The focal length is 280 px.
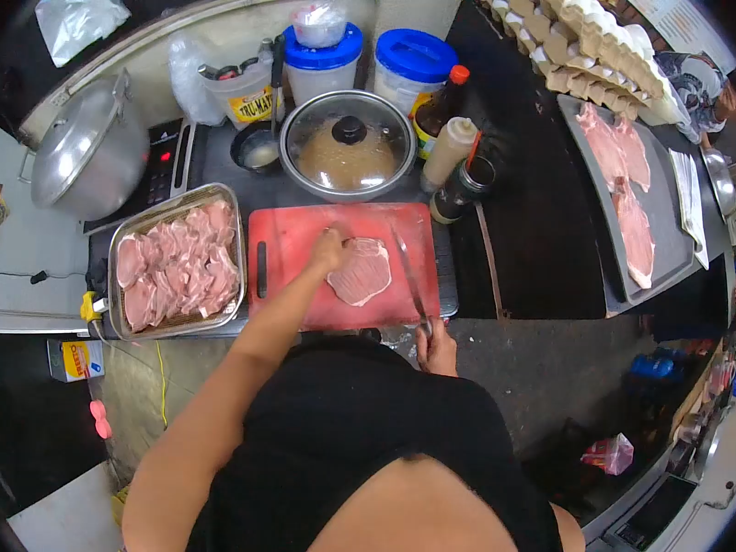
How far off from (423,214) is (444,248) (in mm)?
87

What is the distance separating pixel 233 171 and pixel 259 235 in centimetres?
18.1

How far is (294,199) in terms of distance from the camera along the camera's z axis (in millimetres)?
595

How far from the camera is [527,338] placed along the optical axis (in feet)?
4.381

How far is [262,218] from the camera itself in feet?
1.848

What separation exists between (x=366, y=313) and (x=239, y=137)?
1.613 ft

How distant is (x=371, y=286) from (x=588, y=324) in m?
1.563

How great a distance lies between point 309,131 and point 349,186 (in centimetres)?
16.7

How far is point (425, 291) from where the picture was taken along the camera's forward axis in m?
0.568

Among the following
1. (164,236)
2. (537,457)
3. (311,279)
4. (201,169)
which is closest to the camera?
(311,279)

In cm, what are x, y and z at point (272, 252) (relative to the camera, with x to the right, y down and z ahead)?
(-19.5, -4.9, 55.7)

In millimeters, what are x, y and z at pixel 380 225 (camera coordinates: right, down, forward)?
(26, -107, 596)

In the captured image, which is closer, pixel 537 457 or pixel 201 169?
pixel 201 169

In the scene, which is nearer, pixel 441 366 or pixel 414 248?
pixel 441 366

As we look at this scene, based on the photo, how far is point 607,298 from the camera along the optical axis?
9.74 inches

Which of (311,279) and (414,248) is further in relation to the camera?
(414,248)

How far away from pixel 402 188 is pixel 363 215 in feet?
0.437

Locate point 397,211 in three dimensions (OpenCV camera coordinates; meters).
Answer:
(0.065, -0.140, 0.599)

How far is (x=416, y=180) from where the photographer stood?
25.12 inches

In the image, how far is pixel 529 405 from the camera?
1346 mm

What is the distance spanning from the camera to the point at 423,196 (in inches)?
25.83

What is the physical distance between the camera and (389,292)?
572 millimetres

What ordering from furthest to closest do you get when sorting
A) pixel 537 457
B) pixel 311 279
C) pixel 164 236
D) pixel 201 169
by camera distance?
1. pixel 537 457
2. pixel 201 169
3. pixel 164 236
4. pixel 311 279
